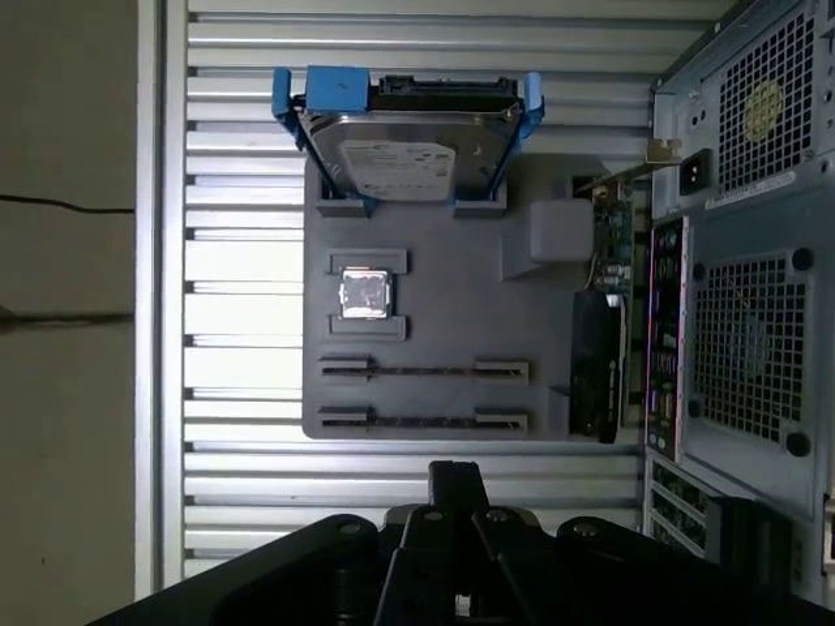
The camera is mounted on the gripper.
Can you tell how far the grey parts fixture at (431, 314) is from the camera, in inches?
Its depth is about 14.5 inches.
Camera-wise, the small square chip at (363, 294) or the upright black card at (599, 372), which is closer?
The upright black card is closer.
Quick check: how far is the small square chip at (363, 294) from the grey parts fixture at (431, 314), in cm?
They're about 5.1 centimetres apart.
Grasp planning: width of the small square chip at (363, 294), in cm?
Roughly 3.5 centimetres.
